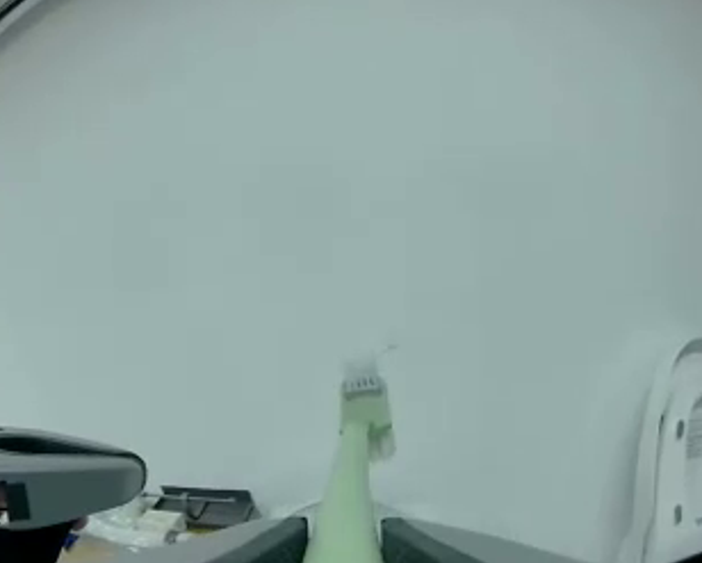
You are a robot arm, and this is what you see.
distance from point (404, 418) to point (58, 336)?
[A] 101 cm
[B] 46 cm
[A]
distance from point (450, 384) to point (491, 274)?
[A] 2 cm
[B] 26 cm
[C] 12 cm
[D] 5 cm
[B]
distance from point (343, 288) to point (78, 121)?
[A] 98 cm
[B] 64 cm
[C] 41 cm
[A]
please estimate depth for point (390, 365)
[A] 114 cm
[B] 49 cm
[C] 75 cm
[C]
